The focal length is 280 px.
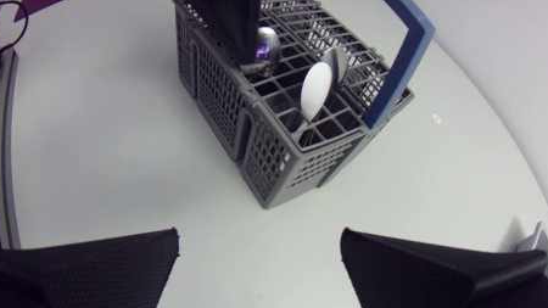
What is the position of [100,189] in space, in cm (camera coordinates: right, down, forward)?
(-17.9, 3.5, 24.5)

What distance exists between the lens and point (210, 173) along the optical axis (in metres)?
0.283

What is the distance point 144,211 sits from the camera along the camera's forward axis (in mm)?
246

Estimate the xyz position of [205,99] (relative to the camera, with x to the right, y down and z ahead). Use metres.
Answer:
(-0.072, -0.058, 0.281)

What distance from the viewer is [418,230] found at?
302mm

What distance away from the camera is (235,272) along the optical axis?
0.780 ft

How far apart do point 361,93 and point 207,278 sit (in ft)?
0.686

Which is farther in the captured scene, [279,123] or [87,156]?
[87,156]

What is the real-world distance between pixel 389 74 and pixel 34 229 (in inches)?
13.85

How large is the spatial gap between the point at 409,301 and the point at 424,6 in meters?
0.772

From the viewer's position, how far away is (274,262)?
9.86 inches

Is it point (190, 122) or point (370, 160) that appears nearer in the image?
point (190, 122)

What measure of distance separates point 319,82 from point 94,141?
10.06 inches

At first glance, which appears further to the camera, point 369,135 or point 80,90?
point 80,90

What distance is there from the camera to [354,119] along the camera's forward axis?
0.651 ft

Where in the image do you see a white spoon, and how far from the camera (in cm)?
(317, 87), 17.1 cm

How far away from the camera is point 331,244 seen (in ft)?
0.892

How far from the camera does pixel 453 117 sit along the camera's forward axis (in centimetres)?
44.0
